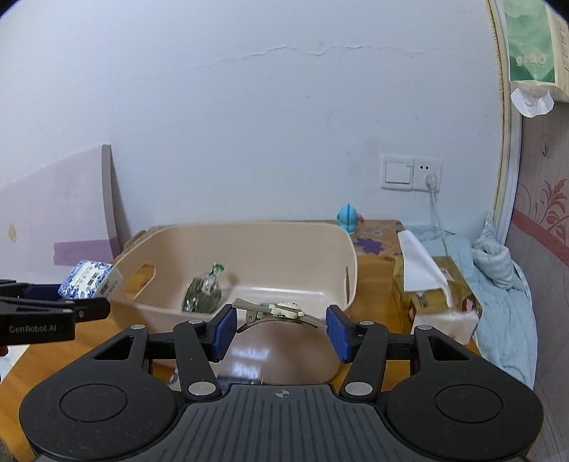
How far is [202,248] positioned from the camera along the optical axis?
0.423 meters

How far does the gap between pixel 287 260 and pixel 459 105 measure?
0.623 meters

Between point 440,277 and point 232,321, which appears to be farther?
point 440,277

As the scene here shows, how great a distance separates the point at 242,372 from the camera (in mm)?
255

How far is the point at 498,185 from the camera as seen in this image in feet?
1.923

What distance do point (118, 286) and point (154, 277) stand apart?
0.601 ft

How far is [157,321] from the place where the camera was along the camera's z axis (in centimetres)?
23.0

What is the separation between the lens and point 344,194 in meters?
0.673

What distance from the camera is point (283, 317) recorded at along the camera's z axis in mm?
140

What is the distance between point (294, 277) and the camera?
1.371 ft

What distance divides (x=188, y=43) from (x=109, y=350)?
0.756 metres

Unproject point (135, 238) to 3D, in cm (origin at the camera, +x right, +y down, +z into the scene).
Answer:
(-42.5, -3.5, 69.2)

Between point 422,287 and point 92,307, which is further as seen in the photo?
point 422,287

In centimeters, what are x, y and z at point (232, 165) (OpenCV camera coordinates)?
(-12.9, -22.6, 66.7)

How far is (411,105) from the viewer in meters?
0.539

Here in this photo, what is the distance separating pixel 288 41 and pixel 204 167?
404 mm

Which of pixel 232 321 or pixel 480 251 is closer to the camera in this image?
pixel 232 321

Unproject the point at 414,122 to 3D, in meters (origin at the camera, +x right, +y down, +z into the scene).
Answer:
(0.336, -0.328, 0.558)

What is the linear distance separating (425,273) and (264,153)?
48.7cm

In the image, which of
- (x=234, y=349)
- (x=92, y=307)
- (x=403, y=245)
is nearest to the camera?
(x=92, y=307)

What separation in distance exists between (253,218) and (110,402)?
698mm

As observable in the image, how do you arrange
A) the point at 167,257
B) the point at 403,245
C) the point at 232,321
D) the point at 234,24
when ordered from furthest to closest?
the point at 234,24
the point at 167,257
the point at 403,245
the point at 232,321

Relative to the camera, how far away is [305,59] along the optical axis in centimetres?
52.1
